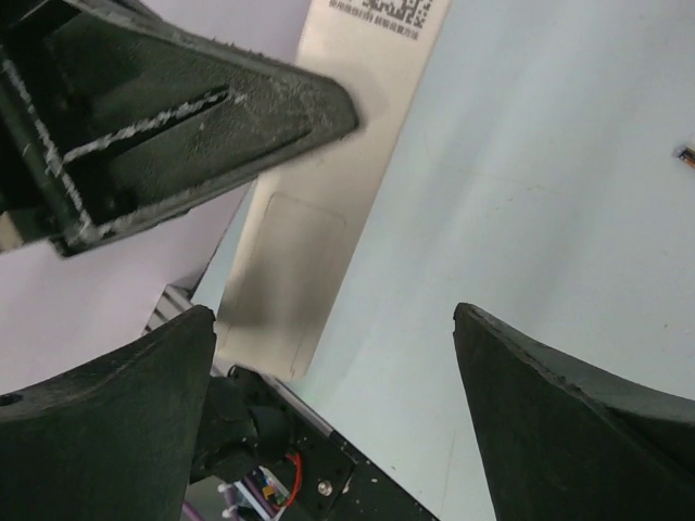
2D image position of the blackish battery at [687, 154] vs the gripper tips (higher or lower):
higher
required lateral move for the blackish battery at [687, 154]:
right
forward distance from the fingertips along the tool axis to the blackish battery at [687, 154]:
224 mm
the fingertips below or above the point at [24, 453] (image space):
above
